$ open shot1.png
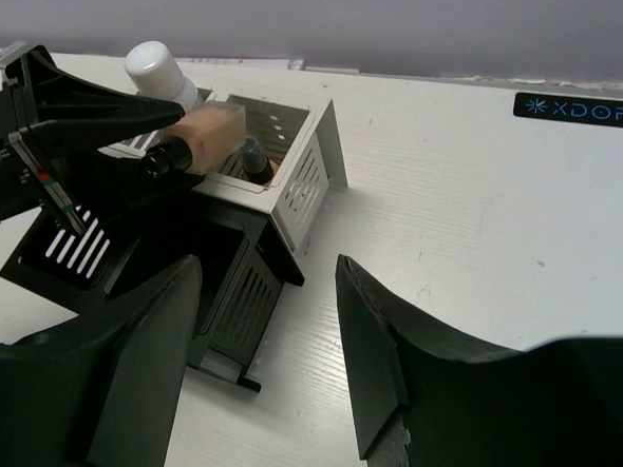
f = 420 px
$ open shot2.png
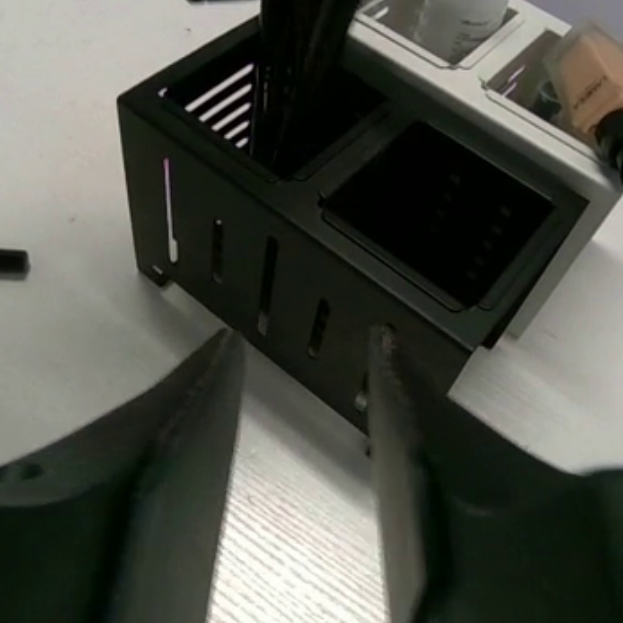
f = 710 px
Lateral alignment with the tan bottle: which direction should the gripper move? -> right
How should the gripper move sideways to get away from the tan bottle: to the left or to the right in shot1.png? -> right
